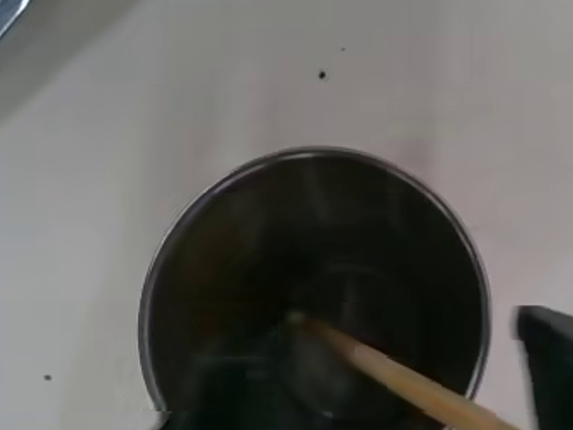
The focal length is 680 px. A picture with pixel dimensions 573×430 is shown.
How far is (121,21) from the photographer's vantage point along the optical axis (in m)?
0.25

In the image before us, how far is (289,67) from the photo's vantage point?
240mm

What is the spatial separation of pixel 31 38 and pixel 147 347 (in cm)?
15.8

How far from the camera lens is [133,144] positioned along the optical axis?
0.24 meters

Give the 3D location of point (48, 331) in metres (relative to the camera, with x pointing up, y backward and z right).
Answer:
(-0.038, -0.224, -0.076)

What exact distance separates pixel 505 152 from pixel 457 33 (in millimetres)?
46

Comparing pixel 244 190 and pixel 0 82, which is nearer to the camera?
pixel 244 190

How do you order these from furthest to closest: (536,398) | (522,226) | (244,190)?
(522,226)
(244,190)
(536,398)

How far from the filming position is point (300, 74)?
0.784 ft

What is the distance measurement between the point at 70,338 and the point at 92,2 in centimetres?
11.5

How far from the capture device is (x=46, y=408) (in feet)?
0.72

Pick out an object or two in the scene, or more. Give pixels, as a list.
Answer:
- thin pale wooden skewer (432, 398)
- steel cup (314, 323)

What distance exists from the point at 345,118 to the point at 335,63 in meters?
0.02

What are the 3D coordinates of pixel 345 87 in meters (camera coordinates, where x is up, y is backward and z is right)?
(0.044, -0.236, 0.021)

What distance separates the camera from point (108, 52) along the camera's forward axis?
0.24 metres

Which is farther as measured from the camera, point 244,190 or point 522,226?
point 522,226

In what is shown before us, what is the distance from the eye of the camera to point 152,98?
0.790ft

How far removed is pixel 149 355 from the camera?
126 millimetres
